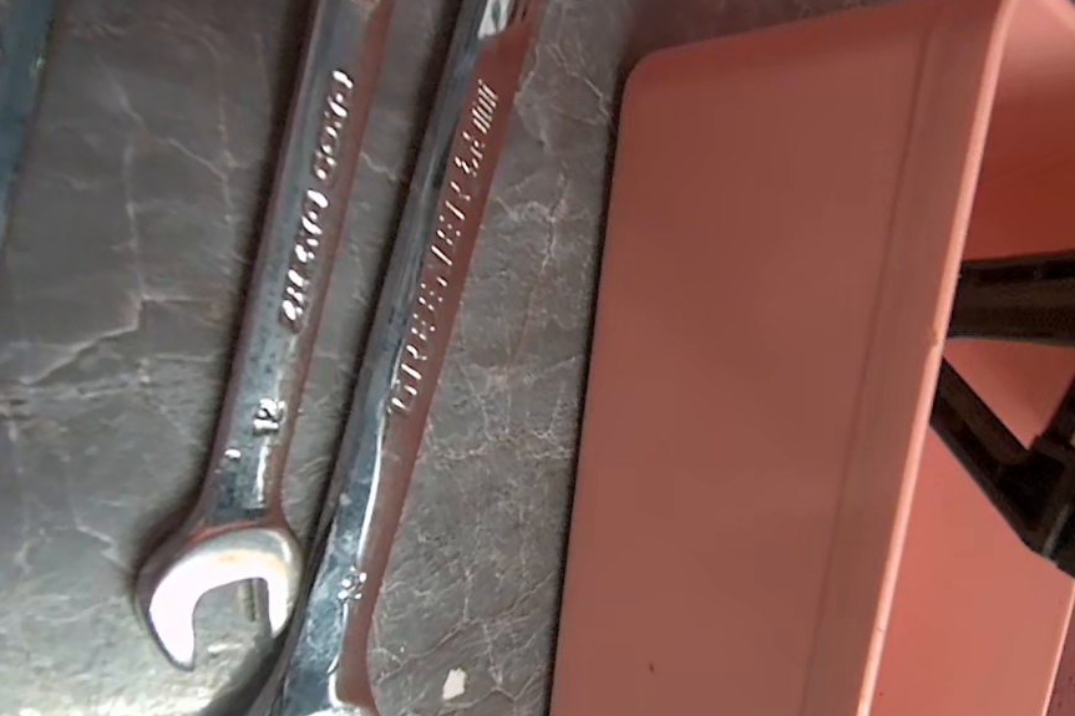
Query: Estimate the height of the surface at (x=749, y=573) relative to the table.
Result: 0.059 meters.
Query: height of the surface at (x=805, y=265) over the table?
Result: 0.060 meters.
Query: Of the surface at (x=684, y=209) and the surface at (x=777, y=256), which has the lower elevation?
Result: The surface at (x=684, y=209).
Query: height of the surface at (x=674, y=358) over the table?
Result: 0.030 meters.
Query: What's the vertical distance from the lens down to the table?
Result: 0.138 meters.
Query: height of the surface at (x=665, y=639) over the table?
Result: 0.039 meters.
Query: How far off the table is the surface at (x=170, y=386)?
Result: 0.000 meters.
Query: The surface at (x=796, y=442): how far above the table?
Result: 0.064 meters.
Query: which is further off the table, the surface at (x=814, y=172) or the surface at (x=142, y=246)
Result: The surface at (x=814, y=172).
